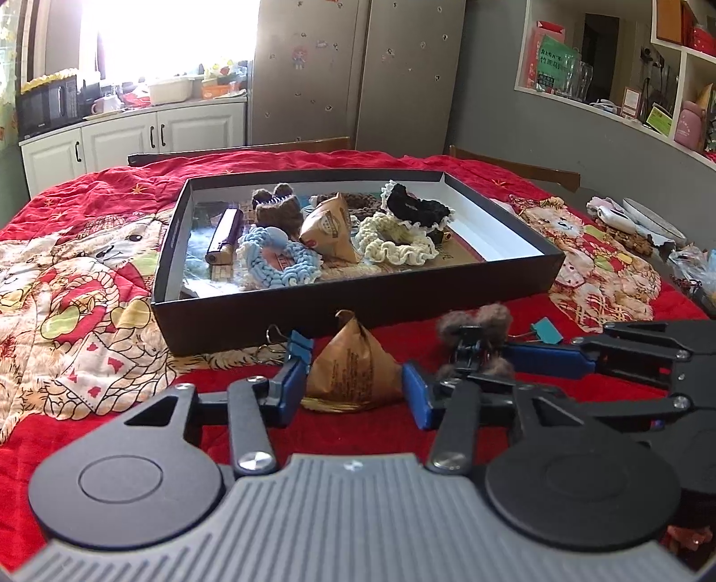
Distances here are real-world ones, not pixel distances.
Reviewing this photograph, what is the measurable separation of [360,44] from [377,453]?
1431 mm

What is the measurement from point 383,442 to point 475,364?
0.063 meters

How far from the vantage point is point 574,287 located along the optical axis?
0.289 metres

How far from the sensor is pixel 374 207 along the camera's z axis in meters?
0.328

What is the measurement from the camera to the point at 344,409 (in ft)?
0.526

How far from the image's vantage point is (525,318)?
240 millimetres

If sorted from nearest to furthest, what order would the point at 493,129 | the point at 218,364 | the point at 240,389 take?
1. the point at 240,389
2. the point at 218,364
3. the point at 493,129

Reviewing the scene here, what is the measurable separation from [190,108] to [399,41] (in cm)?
102.8

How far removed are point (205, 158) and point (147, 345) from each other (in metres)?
0.401

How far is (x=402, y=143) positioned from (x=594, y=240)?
118.3 cm

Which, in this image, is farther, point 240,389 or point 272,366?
point 272,366

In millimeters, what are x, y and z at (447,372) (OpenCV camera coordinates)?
(48, 46, 166)

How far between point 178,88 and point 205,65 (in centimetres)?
27.8

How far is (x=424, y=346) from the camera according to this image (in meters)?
0.209

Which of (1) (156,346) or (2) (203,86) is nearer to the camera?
(1) (156,346)

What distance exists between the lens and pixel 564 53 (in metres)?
0.837

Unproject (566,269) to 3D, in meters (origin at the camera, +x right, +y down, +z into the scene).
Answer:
(0.231, -0.016, 0.310)

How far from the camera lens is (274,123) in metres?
1.206

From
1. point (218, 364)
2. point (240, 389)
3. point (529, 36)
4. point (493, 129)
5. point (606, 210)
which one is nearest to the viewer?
point (240, 389)

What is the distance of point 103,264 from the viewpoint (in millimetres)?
243

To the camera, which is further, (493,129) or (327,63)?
(493,129)

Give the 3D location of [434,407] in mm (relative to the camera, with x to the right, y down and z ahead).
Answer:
(24, 37, 93)

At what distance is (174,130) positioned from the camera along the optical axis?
1354 mm
